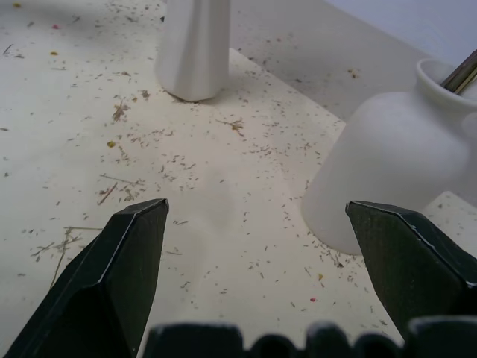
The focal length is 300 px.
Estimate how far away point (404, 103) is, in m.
0.169
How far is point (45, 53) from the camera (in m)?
0.312
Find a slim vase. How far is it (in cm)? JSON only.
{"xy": [194, 48], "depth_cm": 27.2}
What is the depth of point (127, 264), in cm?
6.8
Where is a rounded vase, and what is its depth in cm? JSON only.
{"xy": [402, 159], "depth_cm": 16.7}
